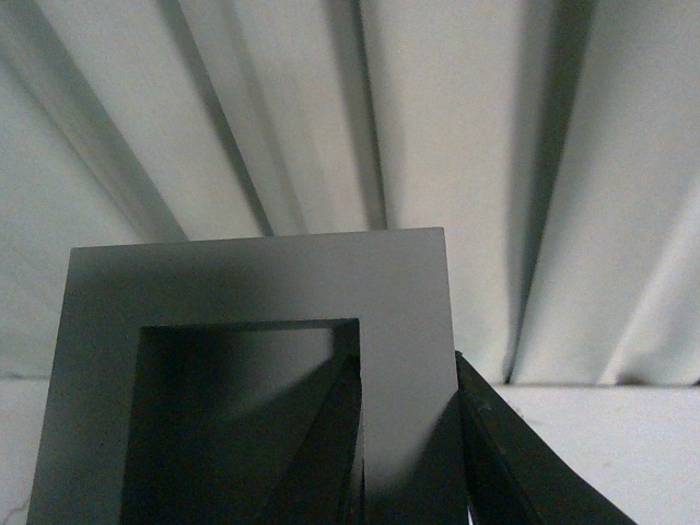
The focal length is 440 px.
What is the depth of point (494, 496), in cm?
7.3
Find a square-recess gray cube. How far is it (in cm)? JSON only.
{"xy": [214, 339], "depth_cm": 11.1}
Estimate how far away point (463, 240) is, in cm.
30.4
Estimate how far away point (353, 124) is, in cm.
24.7
